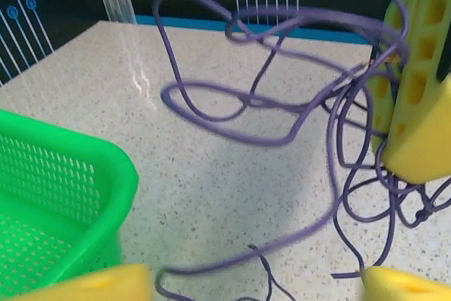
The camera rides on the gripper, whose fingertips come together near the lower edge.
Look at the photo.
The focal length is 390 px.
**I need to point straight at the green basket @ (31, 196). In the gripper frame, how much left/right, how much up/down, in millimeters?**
214 mm left, 139 mm down

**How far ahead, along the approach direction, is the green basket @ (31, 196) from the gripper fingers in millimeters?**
~233 mm

